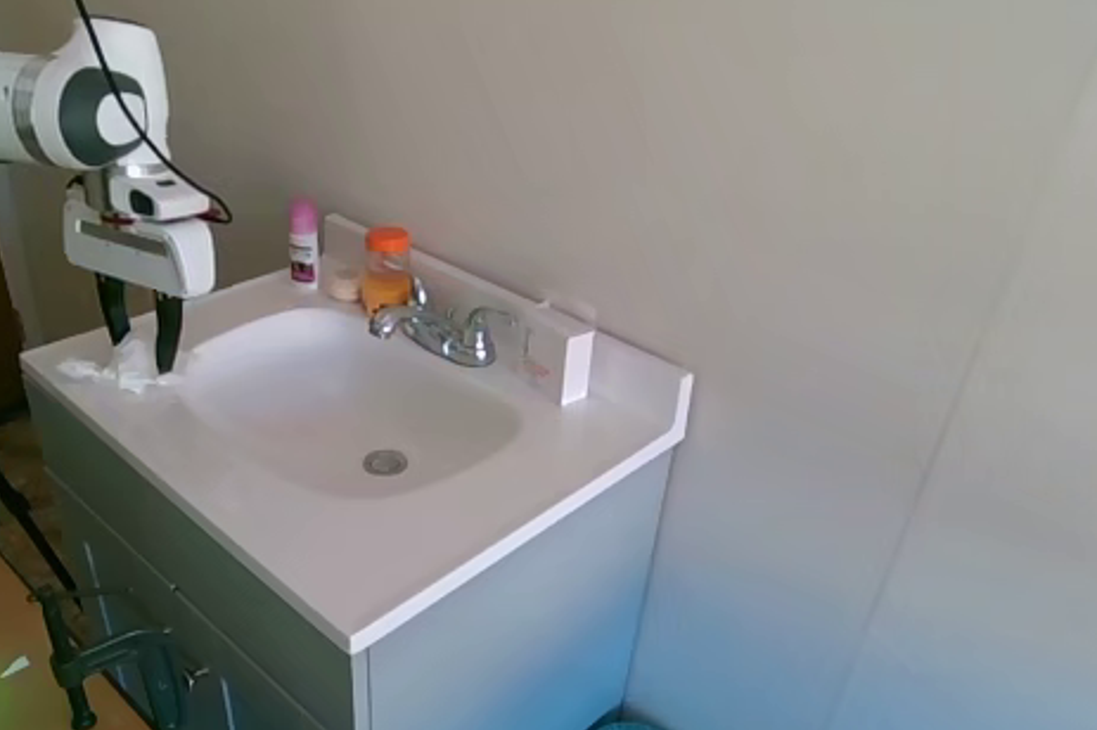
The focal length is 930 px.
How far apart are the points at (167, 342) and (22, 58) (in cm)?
30.0
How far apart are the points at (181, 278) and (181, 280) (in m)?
0.003
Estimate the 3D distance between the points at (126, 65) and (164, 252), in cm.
17.5
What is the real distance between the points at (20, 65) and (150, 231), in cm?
18.0
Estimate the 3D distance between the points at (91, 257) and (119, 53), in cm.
23.1
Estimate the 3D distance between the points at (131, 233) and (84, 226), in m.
0.079
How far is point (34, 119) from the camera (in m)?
0.801
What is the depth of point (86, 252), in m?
1.003
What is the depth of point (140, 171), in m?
0.915
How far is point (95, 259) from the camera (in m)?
0.998
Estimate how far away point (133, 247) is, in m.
0.956
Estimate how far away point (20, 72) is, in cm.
80.6
